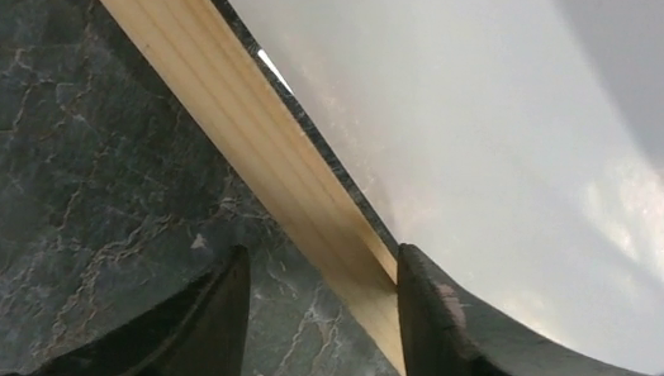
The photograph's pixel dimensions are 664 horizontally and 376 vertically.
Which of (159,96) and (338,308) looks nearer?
(159,96)

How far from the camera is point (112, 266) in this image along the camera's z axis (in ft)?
0.47

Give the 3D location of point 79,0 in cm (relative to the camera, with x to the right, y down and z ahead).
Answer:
(-5.7, -4.3, 12.3)

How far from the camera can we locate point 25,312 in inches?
5.43

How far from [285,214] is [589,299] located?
11.9cm

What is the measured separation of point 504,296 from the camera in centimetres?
18.2

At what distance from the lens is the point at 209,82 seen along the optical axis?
126mm

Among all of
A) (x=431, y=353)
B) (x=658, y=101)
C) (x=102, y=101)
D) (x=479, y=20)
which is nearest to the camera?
(x=431, y=353)

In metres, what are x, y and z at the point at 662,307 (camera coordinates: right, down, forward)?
(0.123, 0.045, 0.204)

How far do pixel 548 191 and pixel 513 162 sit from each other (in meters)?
0.02

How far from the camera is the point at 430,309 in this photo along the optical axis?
0.329ft

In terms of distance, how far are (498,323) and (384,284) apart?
6.9 cm

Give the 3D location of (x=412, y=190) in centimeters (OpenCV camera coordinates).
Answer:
(2.4, 0.1, 16.1)

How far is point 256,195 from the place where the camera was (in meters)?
0.14

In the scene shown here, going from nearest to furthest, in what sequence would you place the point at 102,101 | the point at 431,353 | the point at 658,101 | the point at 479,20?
the point at 431,353, the point at 102,101, the point at 479,20, the point at 658,101

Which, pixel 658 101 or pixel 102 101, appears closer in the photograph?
pixel 102 101

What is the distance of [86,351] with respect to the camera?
0.08 meters

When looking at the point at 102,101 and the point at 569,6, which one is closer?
the point at 102,101

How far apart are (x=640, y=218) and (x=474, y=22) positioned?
0.311ft

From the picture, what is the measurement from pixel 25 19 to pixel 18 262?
0.192 feet

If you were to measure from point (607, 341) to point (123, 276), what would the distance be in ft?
0.56

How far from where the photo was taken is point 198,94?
0.416 ft

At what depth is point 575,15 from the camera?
0.524 ft
